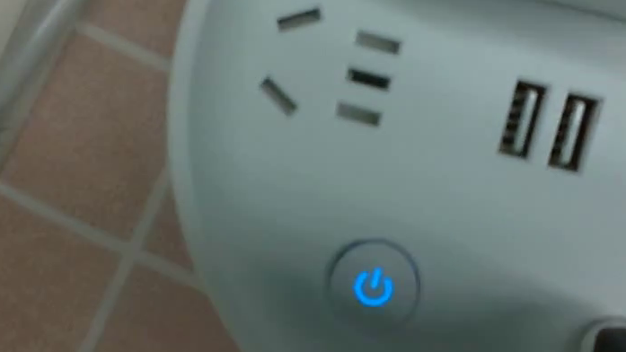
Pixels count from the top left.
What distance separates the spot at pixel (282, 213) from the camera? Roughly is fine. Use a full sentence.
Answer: The estimated depth of the spot at pixel (282, 213) from the camera is 15 cm.
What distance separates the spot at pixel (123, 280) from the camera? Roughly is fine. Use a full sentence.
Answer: The estimated depth of the spot at pixel (123, 280) from the camera is 18 cm.
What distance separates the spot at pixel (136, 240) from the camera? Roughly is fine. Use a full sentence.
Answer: The estimated depth of the spot at pixel (136, 240) from the camera is 18 cm.
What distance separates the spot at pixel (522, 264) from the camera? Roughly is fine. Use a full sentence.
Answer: The estimated depth of the spot at pixel (522, 264) from the camera is 14 cm.
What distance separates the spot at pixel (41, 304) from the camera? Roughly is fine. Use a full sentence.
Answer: The estimated depth of the spot at pixel (41, 304) from the camera is 18 cm.
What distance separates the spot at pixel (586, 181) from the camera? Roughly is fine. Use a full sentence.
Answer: The estimated depth of the spot at pixel (586, 181) from the camera is 14 cm.
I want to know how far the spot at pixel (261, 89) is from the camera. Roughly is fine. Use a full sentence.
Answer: The camera depth at the spot at pixel (261, 89) is 15 cm.
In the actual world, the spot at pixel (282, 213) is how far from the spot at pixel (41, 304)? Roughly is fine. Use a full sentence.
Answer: The spot at pixel (41, 304) lies at a distance from the spot at pixel (282, 213) of about 7 cm.
